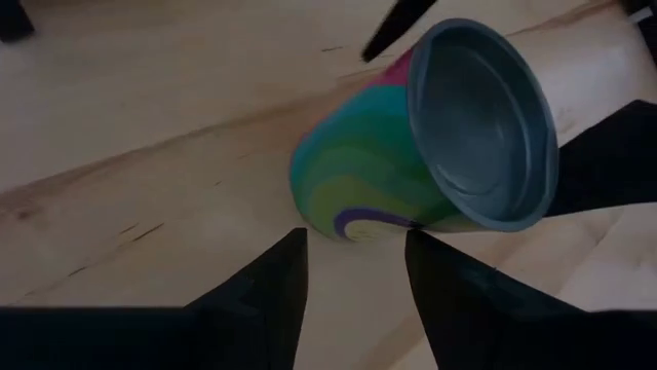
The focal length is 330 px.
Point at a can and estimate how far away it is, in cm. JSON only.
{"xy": [429, 157], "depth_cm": 8.3}
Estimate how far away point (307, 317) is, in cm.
14.7
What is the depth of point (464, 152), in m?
0.103
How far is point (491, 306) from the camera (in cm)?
6.0
